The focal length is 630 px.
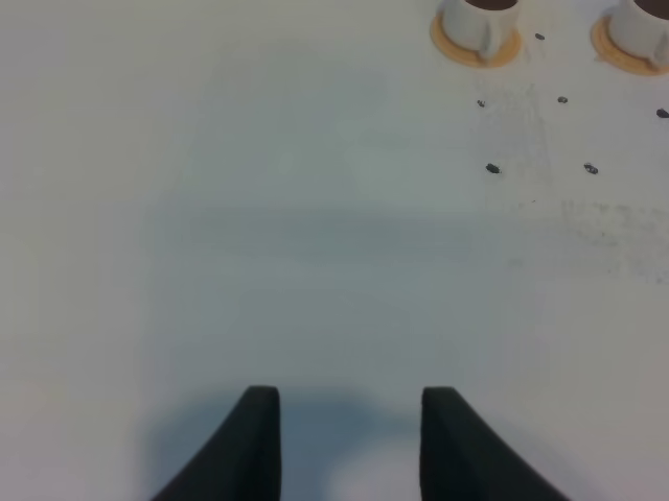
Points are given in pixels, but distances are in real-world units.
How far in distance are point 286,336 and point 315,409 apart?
4.3 centimetres

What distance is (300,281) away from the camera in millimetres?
369

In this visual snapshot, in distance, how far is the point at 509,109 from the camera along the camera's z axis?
45.3 centimetres

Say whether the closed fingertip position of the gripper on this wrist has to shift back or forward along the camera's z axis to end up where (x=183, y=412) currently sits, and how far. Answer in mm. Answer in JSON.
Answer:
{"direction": "forward", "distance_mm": 201}

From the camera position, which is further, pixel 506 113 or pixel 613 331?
pixel 506 113

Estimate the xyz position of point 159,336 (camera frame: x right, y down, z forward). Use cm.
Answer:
(-9.8, 4.5, 34.5)

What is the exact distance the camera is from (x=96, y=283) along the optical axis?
1.176 feet

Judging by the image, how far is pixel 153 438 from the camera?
31.8 cm

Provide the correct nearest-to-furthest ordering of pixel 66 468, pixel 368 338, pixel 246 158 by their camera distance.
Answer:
pixel 66 468
pixel 368 338
pixel 246 158

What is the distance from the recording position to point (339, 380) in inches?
13.41

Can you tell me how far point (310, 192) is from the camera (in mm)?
401

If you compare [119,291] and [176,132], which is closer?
[119,291]

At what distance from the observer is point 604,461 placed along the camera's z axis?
32.9cm

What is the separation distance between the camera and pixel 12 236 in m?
0.370

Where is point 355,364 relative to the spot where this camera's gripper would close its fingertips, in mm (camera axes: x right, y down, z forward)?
(5, 30, 222)

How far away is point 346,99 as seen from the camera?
0.446 m

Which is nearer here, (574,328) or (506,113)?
(574,328)

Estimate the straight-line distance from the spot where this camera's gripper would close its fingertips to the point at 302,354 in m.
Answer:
0.225

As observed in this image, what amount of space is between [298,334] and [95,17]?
0.968 ft

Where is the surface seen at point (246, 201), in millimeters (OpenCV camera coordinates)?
(-58, -33, 393)

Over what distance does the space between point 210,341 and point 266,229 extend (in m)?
0.078

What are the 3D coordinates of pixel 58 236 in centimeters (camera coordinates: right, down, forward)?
(-16.4, -1.1, 37.2)

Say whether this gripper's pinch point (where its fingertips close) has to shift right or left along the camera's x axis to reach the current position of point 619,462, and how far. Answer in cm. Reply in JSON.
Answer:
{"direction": "right", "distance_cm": 14.0}

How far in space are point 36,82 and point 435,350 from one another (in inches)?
12.58

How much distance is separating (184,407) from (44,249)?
12.8cm

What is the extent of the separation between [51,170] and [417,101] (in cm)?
24.5

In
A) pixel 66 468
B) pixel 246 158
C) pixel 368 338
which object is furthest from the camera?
pixel 246 158
